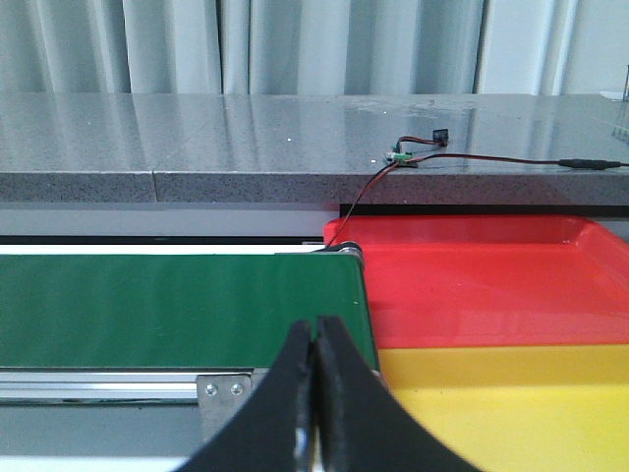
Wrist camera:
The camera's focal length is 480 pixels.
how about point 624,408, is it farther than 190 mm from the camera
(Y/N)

Y

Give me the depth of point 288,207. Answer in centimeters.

59 cm

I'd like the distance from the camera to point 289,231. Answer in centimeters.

61 cm

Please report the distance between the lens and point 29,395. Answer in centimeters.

30 cm

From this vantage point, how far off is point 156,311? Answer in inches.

14 in

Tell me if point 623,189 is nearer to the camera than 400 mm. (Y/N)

N

